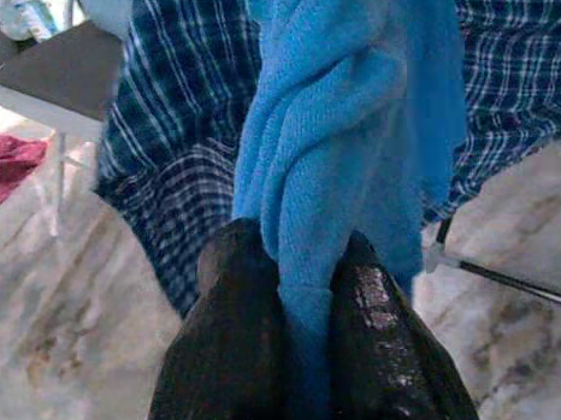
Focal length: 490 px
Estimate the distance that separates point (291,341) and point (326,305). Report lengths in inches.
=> about 0.3 in
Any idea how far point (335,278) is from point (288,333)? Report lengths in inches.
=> about 0.4 in
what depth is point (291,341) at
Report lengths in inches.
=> about 2.6 in
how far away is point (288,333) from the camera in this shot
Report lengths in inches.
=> about 2.6 in
